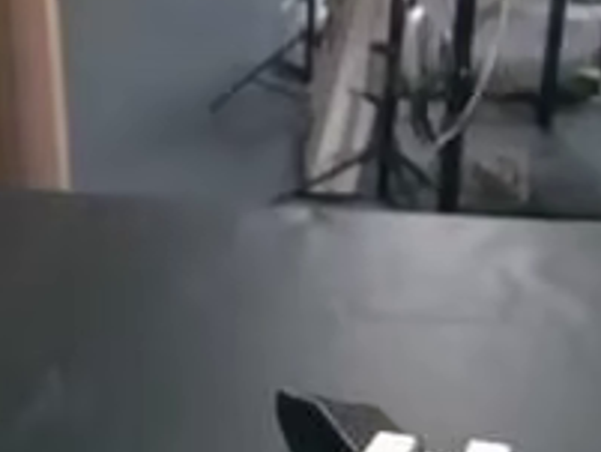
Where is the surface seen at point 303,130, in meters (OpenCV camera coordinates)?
(-0.002, -0.312, 3.292)

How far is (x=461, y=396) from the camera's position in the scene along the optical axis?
1.573 ft

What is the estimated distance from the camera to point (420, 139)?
99.27 inches

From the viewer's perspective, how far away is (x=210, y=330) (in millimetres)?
518

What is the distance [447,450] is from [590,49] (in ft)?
12.539

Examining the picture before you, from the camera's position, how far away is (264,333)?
1.702 ft

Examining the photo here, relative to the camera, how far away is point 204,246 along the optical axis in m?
0.606

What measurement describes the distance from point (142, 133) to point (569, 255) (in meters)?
2.703

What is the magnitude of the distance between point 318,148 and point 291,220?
2.062 meters

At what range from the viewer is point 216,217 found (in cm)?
64.3

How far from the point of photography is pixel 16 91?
80.40 inches

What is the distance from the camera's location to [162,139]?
125.80 inches

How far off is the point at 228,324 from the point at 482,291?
0.143 m

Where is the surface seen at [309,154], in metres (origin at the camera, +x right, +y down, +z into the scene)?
(0.014, -0.200, 2.809)

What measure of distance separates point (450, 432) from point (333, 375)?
0.061m

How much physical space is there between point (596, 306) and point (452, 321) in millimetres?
78

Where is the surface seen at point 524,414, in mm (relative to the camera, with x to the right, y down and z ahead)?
(94, 82, 471)

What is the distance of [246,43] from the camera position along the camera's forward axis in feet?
14.028
